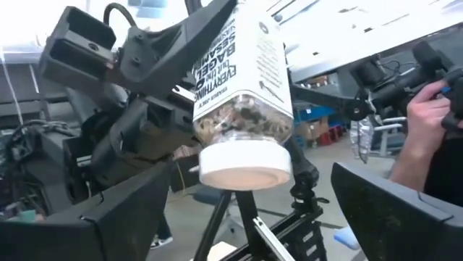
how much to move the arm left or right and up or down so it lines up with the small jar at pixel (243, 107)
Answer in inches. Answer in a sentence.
That's 0.2 inches to the left and 1.1 inches up.
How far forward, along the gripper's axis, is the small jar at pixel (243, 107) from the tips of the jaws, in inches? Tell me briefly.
Approximately 0.6 inches.
